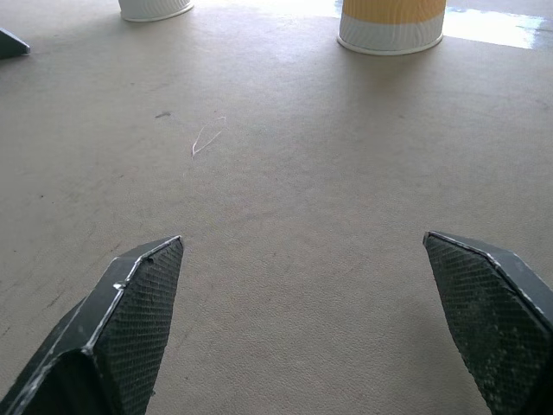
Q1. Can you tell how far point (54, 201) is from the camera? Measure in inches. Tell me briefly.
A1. The camera is separated from point (54, 201) by 6.6 inches.

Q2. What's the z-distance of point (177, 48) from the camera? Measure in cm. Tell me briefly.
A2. The z-distance from the camera to point (177, 48) is 28.2 centimeters.

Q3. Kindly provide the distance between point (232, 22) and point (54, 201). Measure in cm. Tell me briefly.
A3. The distance of point (232, 22) from point (54, 201) is about 23.0 centimeters.

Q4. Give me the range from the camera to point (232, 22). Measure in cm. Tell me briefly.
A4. The estimated depth of point (232, 22) from the camera is 30.8 centimeters.

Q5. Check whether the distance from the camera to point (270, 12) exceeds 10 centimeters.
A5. yes

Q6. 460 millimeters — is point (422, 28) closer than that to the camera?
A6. yes

